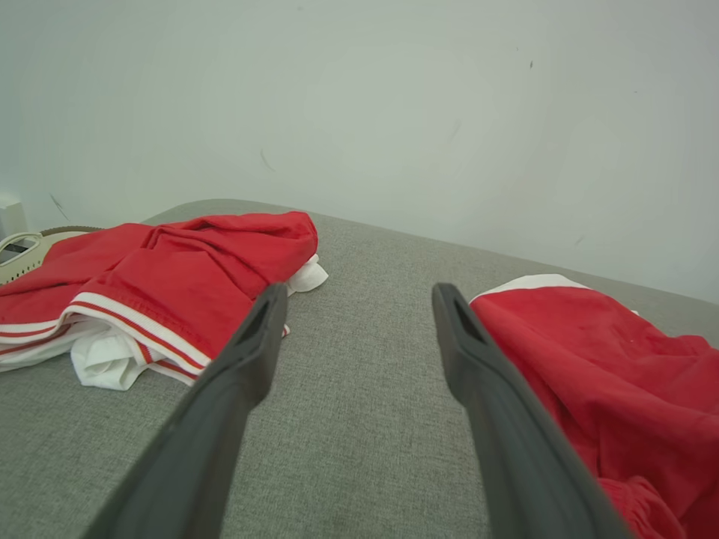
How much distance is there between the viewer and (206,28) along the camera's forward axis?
54.1 cm

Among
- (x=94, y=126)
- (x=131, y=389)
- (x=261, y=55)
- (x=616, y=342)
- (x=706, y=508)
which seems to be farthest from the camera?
(x=94, y=126)

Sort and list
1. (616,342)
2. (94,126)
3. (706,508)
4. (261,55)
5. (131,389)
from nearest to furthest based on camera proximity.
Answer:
(706,508)
(131,389)
(616,342)
(261,55)
(94,126)

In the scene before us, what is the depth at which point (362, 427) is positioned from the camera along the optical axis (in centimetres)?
21.0

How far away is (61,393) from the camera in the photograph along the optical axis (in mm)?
202

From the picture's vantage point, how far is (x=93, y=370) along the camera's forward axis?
0.664ft

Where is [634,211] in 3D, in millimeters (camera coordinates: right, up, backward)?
(439, 93, -581)

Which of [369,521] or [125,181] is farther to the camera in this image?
[125,181]

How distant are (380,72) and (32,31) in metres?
0.60

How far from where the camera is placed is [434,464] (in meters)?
0.20

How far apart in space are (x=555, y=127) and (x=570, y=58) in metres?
0.09

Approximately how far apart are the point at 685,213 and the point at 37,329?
80.5 centimetres

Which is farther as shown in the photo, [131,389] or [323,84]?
[323,84]

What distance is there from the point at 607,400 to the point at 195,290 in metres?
0.23

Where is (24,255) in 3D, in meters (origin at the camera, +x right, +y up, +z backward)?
(-0.630, 0.026, -0.658)

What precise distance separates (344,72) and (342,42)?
1.64 inches

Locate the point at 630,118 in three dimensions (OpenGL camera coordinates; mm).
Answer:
(396, 221, -524)

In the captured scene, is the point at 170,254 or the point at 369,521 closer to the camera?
the point at 369,521

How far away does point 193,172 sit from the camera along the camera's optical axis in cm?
64.2

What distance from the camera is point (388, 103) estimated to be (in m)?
0.56

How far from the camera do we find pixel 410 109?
55.6 centimetres

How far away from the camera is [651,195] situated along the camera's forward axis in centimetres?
56.7

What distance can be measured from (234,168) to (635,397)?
62.2cm
